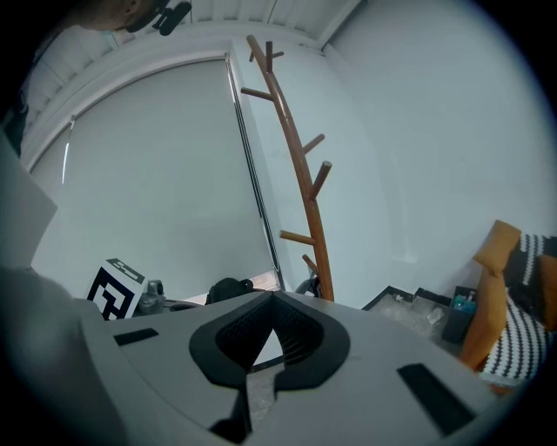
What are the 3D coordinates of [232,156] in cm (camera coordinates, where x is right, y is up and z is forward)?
(-28.2, 41.1, 73.3)

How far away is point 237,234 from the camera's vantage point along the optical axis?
78.0cm

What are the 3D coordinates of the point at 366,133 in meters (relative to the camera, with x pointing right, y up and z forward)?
(0.687, 0.699, 0.796)

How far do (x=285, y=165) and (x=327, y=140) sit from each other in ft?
1.145

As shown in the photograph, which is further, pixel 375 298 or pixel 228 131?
pixel 375 298

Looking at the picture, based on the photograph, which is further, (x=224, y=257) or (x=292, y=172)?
(x=224, y=257)

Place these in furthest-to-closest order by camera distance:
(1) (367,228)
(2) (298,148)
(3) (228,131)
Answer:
(1) (367,228) → (3) (228,131) → (2) (298,148)

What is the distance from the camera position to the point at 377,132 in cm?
75.6

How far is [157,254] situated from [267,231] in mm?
717

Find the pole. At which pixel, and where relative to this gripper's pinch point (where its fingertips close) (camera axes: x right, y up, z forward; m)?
[299,171], offset (0.055, 0.171, 0.178)

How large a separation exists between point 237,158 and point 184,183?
346 mm

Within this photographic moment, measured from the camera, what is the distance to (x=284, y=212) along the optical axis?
60.8 centimetres

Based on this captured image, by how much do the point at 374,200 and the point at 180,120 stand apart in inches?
56.42

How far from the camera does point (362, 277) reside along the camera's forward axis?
2.669ft

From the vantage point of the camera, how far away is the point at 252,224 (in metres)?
0.806

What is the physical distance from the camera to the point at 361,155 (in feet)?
2.546

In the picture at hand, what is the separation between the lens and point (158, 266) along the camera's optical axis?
0.629 metres

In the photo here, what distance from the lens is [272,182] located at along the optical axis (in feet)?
1.923
